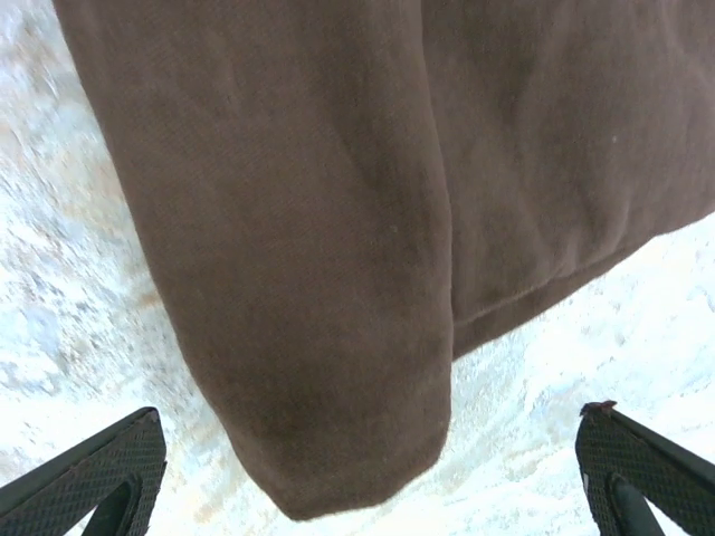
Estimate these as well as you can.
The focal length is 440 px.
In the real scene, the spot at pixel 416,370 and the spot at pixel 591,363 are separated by 6 inches, point to point.
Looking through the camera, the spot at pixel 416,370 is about 6 inches away.
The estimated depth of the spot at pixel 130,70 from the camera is 4 inches.
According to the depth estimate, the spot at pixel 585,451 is 4 inches from the camera.
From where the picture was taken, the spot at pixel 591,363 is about 10 inches away.
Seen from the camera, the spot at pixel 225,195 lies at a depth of 5 inches.
